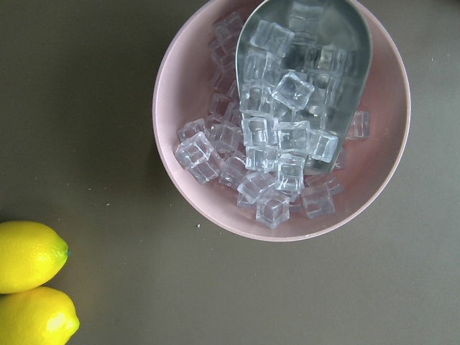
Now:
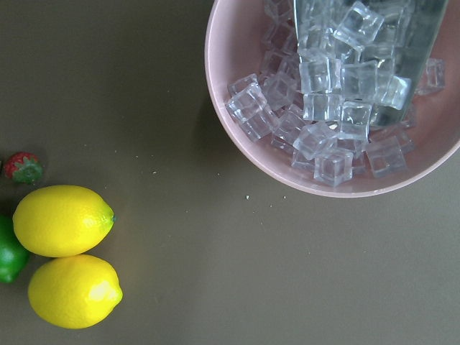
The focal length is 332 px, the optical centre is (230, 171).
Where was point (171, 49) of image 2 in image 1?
[121, 85]
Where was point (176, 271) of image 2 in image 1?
[132, 295]
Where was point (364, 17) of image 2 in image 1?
[298, 84]
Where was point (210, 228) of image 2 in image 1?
[164, 255]
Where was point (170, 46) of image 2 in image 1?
[120, 82]
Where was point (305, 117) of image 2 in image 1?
[247, 166]
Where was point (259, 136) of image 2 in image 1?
[207, 179]
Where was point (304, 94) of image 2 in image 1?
[246, 146]
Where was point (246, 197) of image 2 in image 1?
[197, 226]
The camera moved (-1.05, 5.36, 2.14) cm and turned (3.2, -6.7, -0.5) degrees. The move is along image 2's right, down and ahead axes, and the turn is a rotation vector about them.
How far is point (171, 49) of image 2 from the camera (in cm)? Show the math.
Same point in image 1: (121, 85)
Lens distortion: small
Corrected for the turn = (121, 85) rotated by (-3.2, 6.7, 0.5) degrees = (164, 106)
Shift in y = 106 - 49 = 57 px
Pixels from centre = 106 - 171 = -65 px
Depth = (focal length · move down - pixels from centre · move ahead) / shift = (332 · 5.36 - (-65) · 2.14) / 57 = (1779.52 - (-139.1)) / 57 = 1918.62 / 57 = 33.7 cm
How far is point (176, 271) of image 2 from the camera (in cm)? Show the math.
Same point in image 1: (132, 295)
Lens distortion: small
Corrected for the turn = (132, 295) rotated by (-3.2, 6.7, 0.5) degrees = (170, 312)
Shift in y = 312 - 271 = 41 px
Pixels from centre = 312 - 171 = 141 px
Depth = (focal length · move down - pixels from centre · move ahead) / shift = (332 · 5.36 - 141 · 2.14) / 41 = (1779.52 - 301.74) / 41 = 1477.78 / 41 = 36.0 cm
